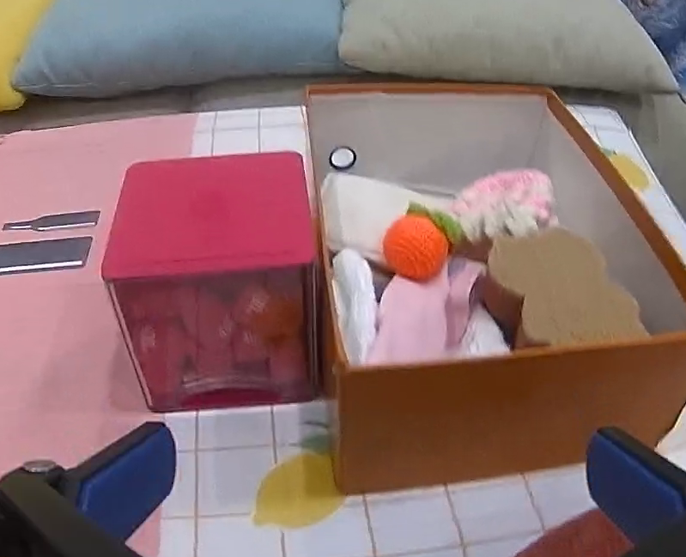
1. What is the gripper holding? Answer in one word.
Nothing
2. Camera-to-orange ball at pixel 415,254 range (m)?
Looks like 0.396 m.
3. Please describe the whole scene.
A red-lidded cube box with see-through sides stands beside an open orange-brown box on a cloth with a lemon and grid pattern. The open box holds a crocheted orange ball, a brown cloud-shaped item and some pink and white soft things. Cushions lie along the back, and a pink surface is on the left.
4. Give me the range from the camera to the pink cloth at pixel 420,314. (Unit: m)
Maybe 0.378 m.
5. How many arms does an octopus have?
An octopus has eight arms.
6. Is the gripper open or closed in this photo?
The gripper is open.
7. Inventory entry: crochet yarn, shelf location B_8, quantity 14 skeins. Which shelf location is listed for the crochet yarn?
Shelf location B_8
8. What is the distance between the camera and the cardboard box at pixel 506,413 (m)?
The cardboard box at pixel 506,413 sits about 0.323 m away.
